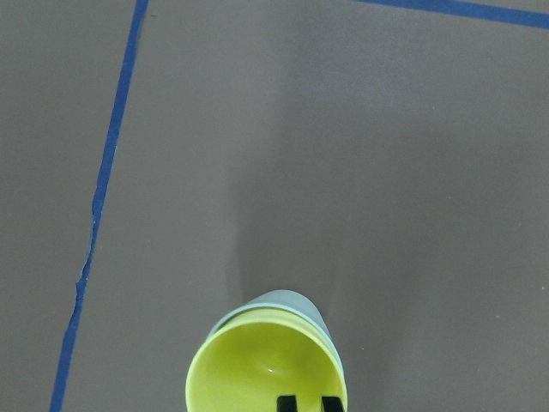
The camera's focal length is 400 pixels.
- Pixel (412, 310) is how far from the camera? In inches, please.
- 11.2 inches
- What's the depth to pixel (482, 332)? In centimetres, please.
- 27.9 centimetres
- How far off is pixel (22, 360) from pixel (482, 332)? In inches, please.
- 14.1 inches
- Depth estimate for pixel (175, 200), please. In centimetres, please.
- 30.7 centimetres
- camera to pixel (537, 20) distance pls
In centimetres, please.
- 27.6 centimetres
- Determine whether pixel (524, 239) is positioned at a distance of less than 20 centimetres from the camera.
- No
